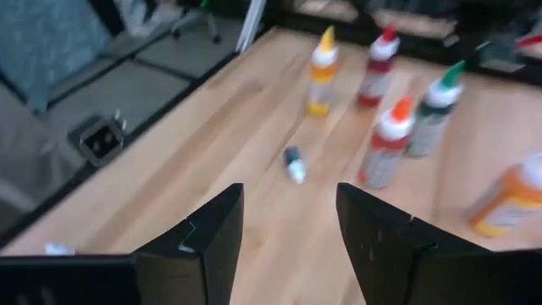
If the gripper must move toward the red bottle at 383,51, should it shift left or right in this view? right
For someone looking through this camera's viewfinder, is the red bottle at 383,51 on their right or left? right
